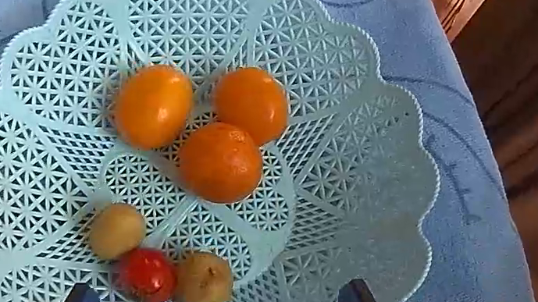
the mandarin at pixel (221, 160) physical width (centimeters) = 4.0
